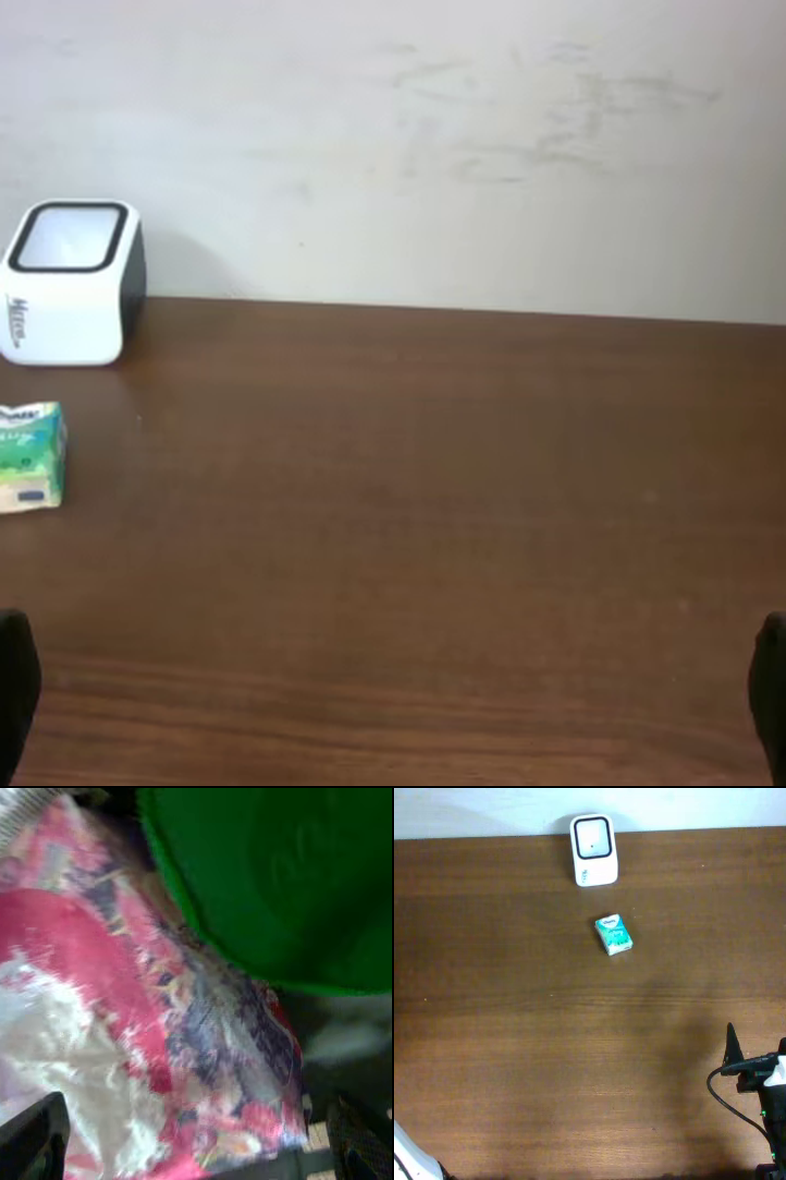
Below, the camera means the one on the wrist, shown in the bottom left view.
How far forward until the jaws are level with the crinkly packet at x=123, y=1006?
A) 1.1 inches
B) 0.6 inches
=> B
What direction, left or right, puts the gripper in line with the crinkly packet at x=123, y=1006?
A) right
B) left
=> B
